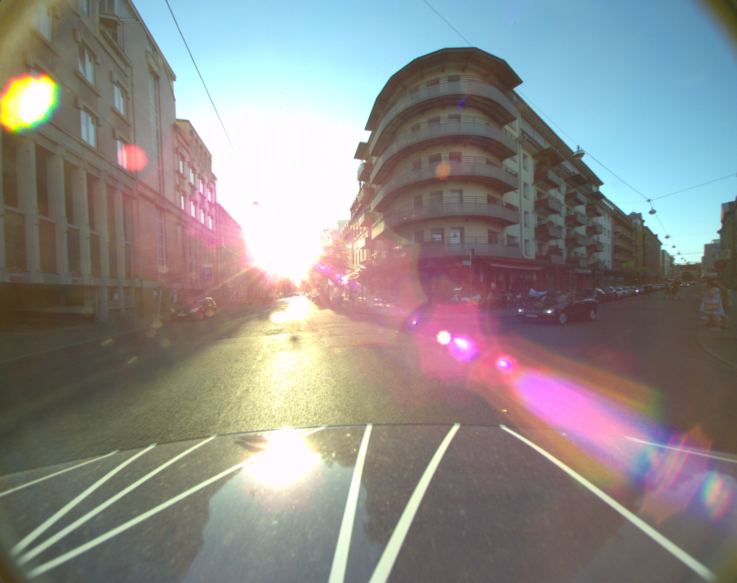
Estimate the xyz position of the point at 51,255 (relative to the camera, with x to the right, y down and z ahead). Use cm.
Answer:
(-1407, -173, 1145)

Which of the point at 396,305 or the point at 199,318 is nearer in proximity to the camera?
the point at 199,318

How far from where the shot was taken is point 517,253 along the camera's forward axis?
20393 mm

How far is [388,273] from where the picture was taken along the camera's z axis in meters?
26.1

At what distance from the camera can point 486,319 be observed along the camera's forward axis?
46.8ft

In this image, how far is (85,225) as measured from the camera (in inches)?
510

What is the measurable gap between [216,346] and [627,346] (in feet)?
40.9

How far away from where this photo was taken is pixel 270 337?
9559 mm

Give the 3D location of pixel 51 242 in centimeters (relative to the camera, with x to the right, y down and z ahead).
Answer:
(-1408, -229, 1143)

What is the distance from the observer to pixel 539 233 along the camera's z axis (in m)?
26.4

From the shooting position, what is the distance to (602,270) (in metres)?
40.5

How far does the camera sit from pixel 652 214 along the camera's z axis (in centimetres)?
2122

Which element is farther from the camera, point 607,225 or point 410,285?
point 607,225

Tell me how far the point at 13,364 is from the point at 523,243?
100 feet

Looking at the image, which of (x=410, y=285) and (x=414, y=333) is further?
(x=410, y=285)

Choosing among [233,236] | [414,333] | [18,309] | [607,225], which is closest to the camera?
[414,333]

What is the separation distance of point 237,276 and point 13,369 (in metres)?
38.3

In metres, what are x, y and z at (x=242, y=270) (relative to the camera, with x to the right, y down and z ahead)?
(-22.99, -4.24, 46.84)

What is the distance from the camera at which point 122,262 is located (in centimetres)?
1550

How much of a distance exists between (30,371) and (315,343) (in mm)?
6758

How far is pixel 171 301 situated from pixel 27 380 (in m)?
18.3

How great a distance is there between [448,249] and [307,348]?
13.8 metres

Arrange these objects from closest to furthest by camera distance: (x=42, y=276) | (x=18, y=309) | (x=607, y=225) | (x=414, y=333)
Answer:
1. (x=414, y=333)
2. (x=42, y=276)
3. (x=18, y=309)
4. (x=607, y=225)
